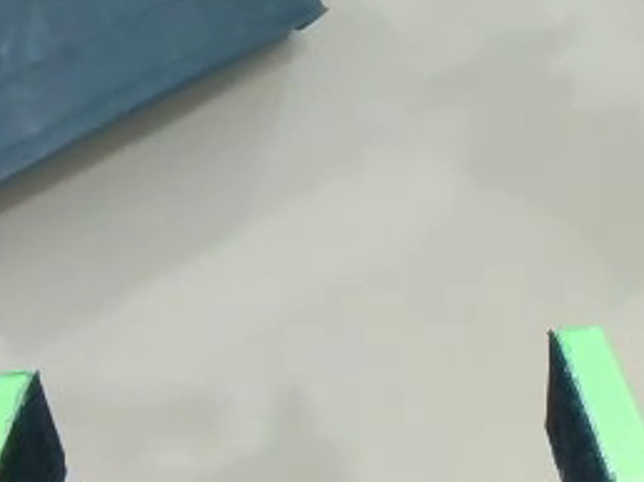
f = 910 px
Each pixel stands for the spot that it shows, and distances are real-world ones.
the spot at pixel (81, 395) → the spot at pixel (308, 183) length: 0.161 meters
the spot at pixel (81, 395) observed depth: 0.435 meters
the spot at pixel (308, 183) observed depth: 0.478 meters
the spot at pixel (473, 308) range from camera: 0.477 meters
depth to the spot at pixel (340, 173): 0.482 meters
